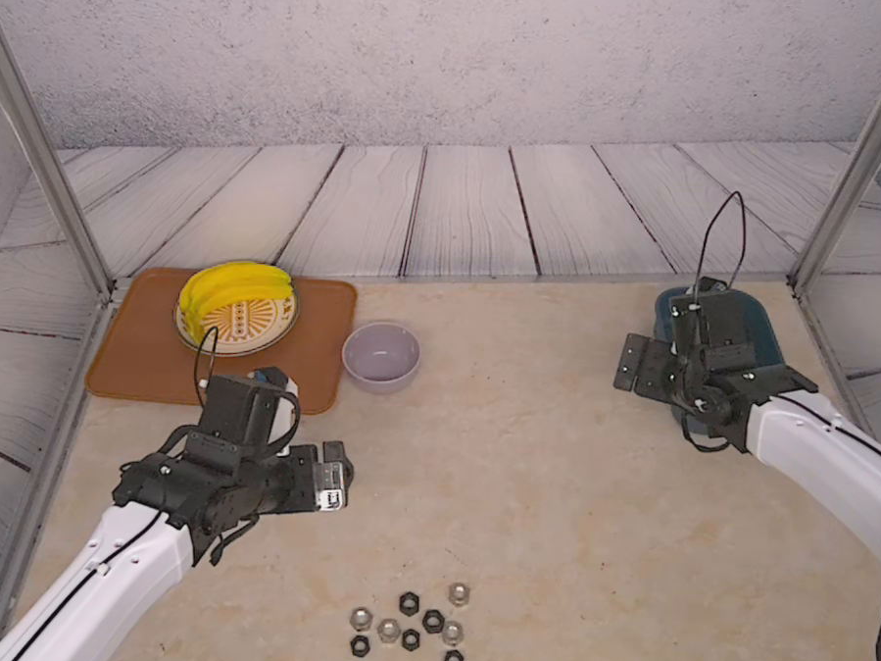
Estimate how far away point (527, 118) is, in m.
1.04
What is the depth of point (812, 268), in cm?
122.2
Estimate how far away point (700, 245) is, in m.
1.22
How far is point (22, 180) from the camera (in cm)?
104.3
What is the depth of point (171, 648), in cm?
85.1
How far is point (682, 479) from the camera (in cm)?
99.3
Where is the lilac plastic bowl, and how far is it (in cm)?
(378, 357), 109.0 cm
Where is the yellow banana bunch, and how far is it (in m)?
(205, 288), 1.151 m
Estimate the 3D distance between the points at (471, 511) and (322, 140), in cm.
56.1
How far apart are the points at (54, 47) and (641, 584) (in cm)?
100.6
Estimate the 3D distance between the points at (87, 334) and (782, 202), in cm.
113.8
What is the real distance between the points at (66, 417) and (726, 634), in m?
0.95
